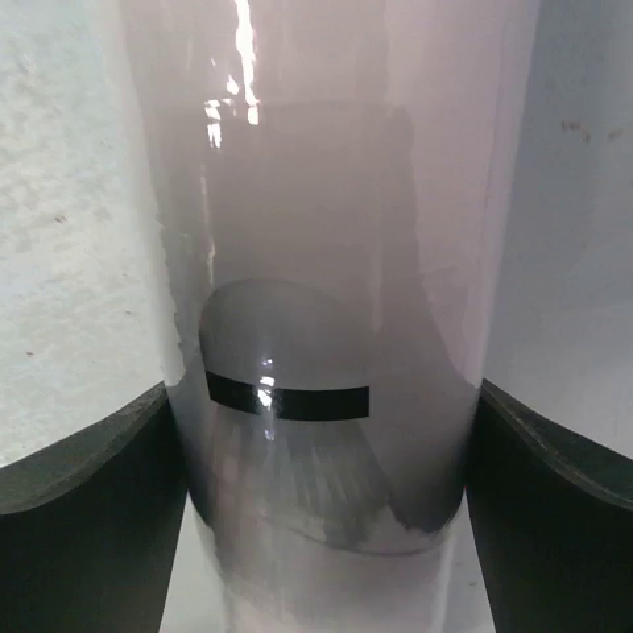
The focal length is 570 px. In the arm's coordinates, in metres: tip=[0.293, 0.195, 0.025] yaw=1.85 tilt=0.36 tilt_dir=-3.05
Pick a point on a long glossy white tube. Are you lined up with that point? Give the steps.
Long glossy white tube: pixel (332, 108)
Going straight down, the gripper lands at: (325, 381)
Gap right in the image ≈ -0.002 m
Gap up in the image ≈ 0.077 m
Image right, in the arm's axes = (cos(yaw), sin(yaw)) = (cos(1.85), sin(1.85)) = (-0.276, 0.961)
Image up, in the arm's axes = (-sin(yaw), cos(yaw)) = (-0.961, -0.276)
Move = gap right × image right + gap up × image up = -0.002 × (-0.276, 0.961) + 0.077 × (-0.961, -0.276) = (-0.073, -0.023) m
Target = tip + move = (0.293, 0.195) + (-0.073, -0.023) = (0.220, 0.172) m
Length of the move = √((-0.073)² + (-0.023)²) = 0.077 m
Lined up (within 0.02 m)? 0.077 ≥ 0.02, so no
